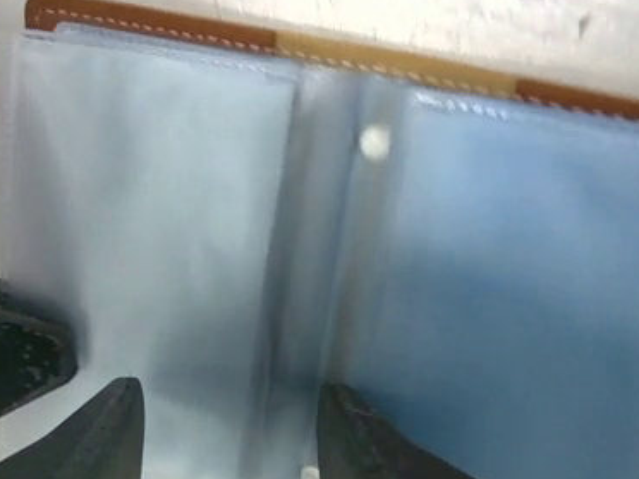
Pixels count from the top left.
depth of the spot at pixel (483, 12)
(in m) Roughly 0.126 m.
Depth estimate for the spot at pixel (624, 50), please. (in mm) The depth is 119 mm.
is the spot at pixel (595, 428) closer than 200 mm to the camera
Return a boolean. true
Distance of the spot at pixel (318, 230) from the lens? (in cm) It's roughly 13.9 cm from the lens.
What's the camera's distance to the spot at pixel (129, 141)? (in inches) It's 5.5 in away.
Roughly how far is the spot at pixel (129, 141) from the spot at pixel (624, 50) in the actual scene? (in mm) Roughly 85 mm.
